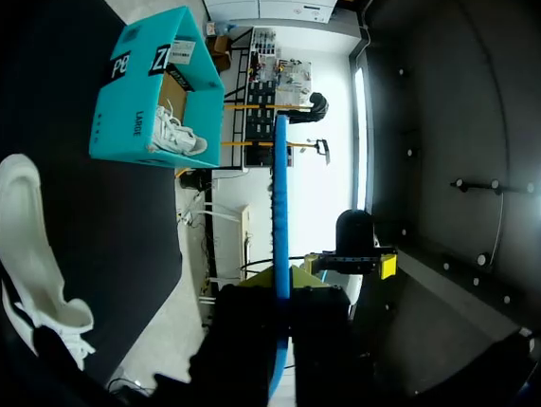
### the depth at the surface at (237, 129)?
About 299.9 cm.

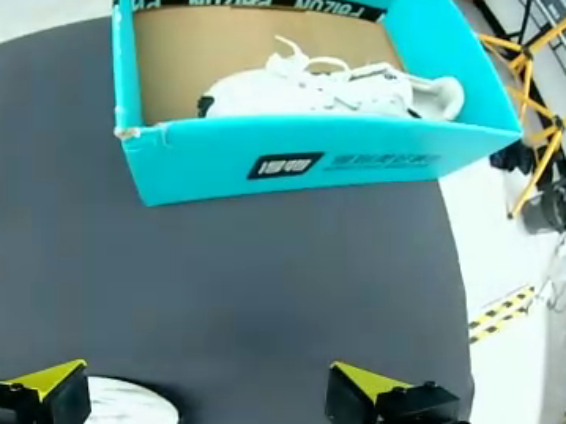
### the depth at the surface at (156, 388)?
About 27.3 cm.

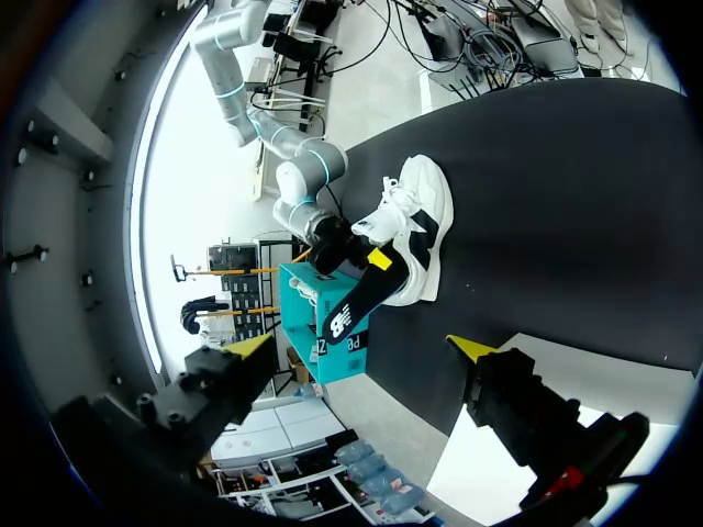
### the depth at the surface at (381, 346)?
About 59.4 cm.

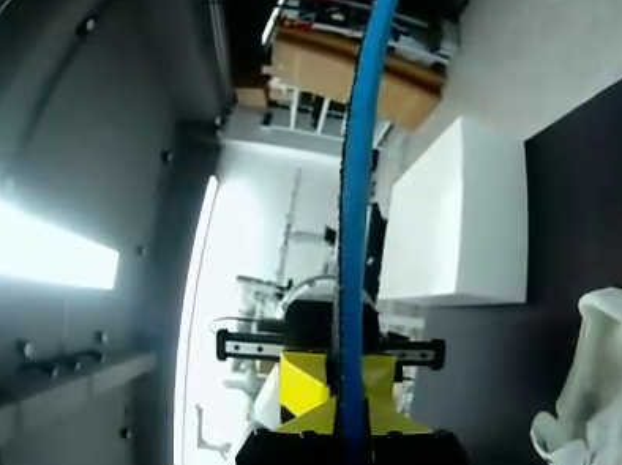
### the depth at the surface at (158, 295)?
About 468.9 cm.

